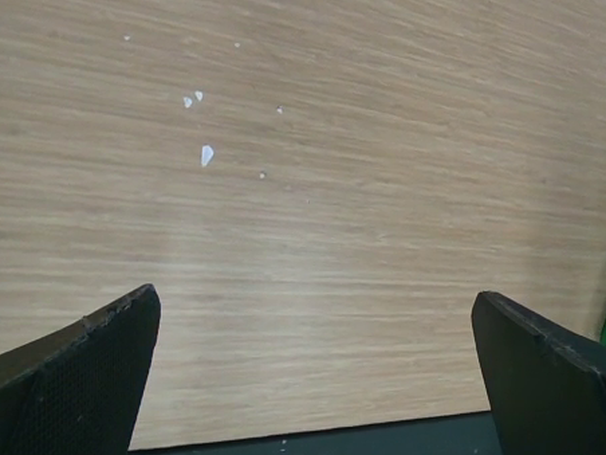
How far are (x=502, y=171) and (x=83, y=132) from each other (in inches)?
15.37

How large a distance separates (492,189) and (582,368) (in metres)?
0.469

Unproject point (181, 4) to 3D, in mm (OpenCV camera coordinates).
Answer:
(-90, -165, 395)

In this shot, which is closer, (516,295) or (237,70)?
(237,70)

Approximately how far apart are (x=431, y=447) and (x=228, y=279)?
0.267 meters

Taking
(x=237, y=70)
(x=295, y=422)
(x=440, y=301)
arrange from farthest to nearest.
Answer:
(x=440, y=301) > (x=295, y=422) > (x=237, y=70)

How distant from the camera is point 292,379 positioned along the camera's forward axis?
1.454 ft

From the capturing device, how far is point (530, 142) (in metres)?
0.546

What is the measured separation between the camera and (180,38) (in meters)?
0.395

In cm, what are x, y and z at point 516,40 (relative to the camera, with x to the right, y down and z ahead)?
(22.2, -19.3, 53.3)

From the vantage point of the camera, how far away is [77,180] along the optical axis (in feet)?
1.214

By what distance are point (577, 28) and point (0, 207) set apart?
1.927 ft

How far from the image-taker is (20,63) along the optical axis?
0.354 metres

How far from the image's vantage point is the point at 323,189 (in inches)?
17.64

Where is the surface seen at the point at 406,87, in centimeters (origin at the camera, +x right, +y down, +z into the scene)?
(9.5, -12.8, 47.9)

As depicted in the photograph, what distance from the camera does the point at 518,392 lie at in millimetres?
113

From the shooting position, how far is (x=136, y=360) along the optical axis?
5.12 inches

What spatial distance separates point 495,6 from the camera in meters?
0.520

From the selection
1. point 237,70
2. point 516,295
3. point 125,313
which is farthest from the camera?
point 516,295

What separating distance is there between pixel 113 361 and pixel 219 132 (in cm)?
31.1

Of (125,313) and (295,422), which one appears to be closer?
(125,313)

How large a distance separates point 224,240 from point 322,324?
4.44 inches

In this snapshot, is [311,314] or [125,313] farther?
[311,314]
